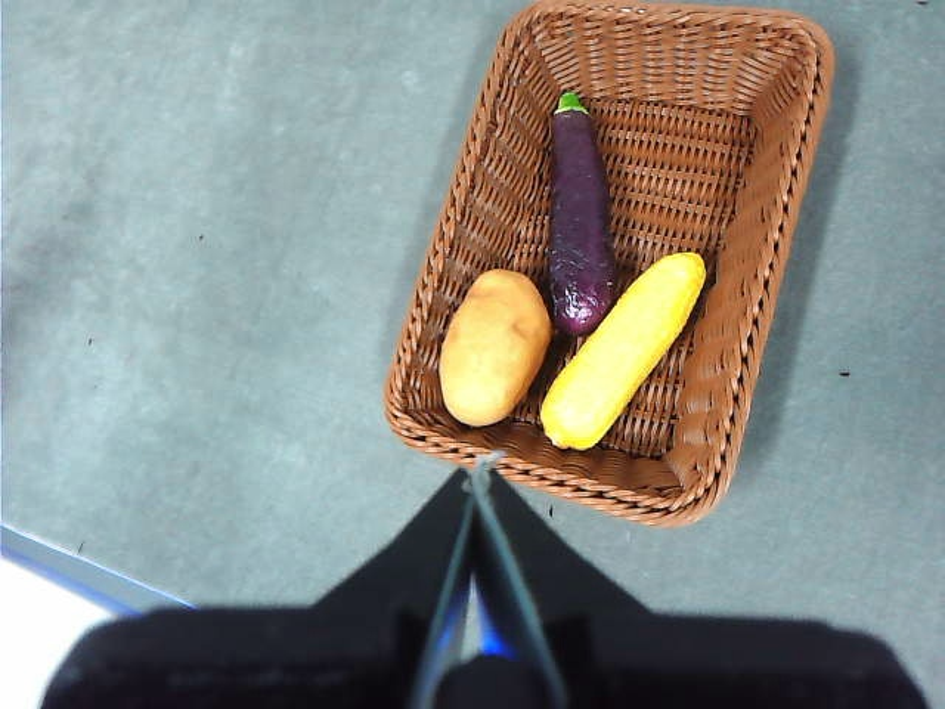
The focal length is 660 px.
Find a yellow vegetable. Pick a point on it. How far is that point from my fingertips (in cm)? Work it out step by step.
Where the fingertips would meet: pixel (483, 480), depth ~ 13.4 cm
Yellow vegetable: pixel (598, 383), depth ~ 36.1 cm
Ahead = object depth - fingertip depth = 36.1 - 13.4 = 22.7 cm
Right of the fingertips ~ 6.2 cm
Down from the fingertips ~ -0.9 cm
Total distance = sqrt(ahead**2 + right**2 + down**2) = sqrt(22.7**2 + 6.2**2 + (-0.9)**2) = 23.5 cm
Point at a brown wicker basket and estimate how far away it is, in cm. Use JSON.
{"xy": [703, 96], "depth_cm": 42.1}
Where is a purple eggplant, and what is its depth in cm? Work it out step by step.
Position in the image: (582, 247)
Edges: (551, 213), (607, 213)
Span in pixels = 607 - 551 = 56 px
Actual span ~ 3.3 cm
Depth = focal length * actual span / span in pixels = 660 * 3.3 / 56 = 38.9 cm
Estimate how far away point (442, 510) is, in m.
0.106
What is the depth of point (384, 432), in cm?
44.2
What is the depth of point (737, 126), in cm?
42.1
